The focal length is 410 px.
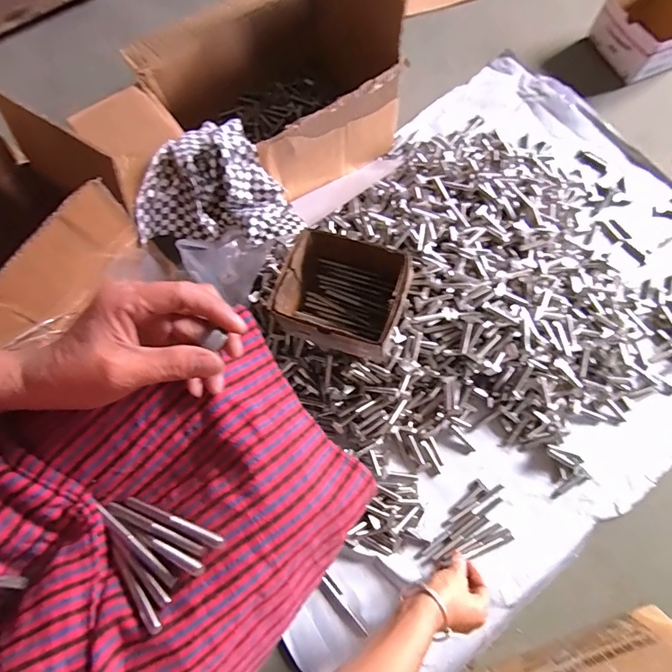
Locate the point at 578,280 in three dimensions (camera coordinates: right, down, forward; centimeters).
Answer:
(37.5, -8.6, 62.8)

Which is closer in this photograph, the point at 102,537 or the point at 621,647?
the point at 102,537

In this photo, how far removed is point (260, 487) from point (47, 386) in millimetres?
140

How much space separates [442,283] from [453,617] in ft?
1.36

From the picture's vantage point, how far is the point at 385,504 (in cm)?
57.0

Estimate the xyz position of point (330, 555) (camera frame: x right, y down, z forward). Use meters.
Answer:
(-0.004, 0.164, 0.302)

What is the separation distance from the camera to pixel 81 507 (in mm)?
274

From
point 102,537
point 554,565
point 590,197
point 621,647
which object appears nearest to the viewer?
point 102,537

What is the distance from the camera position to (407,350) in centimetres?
58.8

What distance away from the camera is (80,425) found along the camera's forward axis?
0.28 m

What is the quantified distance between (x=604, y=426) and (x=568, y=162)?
47.8 centimetres

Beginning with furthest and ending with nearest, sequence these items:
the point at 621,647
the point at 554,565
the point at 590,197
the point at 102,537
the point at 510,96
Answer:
the point at 510,96, the point at 590,197, the point at 554,565, the point at 621,647, the point at 102,537

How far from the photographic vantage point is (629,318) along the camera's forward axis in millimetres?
655

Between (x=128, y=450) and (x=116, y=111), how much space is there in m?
0.57

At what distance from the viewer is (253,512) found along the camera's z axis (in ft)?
0.86

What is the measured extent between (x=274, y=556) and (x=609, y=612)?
1.783 ft

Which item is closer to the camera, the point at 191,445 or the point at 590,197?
the point at 191,445

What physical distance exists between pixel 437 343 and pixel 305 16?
0.60m

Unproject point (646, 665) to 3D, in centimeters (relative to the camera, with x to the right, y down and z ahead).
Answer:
(33.4, 35.4, 43.6)

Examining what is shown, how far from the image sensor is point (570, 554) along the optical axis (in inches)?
21.96

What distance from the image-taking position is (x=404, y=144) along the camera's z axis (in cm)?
76.9

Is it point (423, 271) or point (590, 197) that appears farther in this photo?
point (590, 197)

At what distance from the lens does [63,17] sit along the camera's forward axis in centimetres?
93.0
